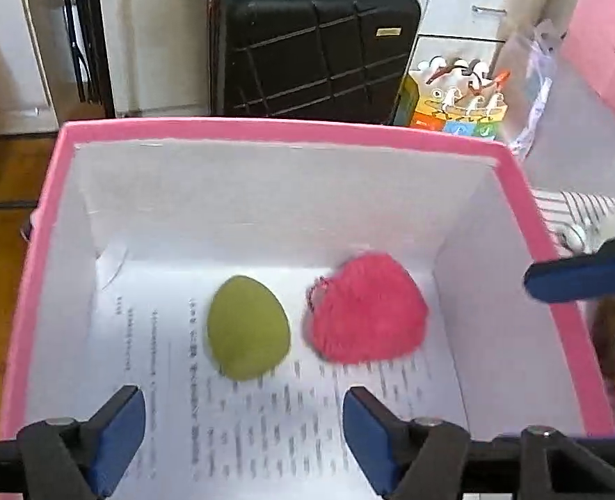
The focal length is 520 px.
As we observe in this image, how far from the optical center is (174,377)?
9.87 inches

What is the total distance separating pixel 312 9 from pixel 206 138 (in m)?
0.65

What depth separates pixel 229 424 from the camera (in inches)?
9.57

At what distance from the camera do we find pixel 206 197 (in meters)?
0.24

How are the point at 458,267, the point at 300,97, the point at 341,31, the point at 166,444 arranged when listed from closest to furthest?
the point at 166,444 < the point at 458,267 < the point at 341,31 < the point at 300,97

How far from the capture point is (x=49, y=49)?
1.05m

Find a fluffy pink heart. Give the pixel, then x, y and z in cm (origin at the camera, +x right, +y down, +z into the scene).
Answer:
(369,308), at (3.1, 2.9, 26.0)

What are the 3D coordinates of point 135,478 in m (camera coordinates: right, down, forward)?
(-0.079, 0.107, 0.217)

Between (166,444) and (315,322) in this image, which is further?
(315,322)

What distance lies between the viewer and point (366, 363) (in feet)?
0.90

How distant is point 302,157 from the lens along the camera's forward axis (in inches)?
9.00

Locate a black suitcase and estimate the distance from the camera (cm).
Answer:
(313, 46), 81.7 cm

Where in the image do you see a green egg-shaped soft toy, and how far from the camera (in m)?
(248, 328), 0.245 m

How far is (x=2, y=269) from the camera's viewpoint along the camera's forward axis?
960mm

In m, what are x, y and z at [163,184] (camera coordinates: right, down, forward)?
(-0.065, -0.031, 0.231)

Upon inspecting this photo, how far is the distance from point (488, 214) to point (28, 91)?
1.18m

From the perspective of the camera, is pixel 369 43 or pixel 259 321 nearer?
pixel 259 321

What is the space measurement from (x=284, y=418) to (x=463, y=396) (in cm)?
9.9

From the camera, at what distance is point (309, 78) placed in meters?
0.87

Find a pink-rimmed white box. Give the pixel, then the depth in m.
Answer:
(42,237), 0.167 m

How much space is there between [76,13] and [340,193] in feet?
3.72
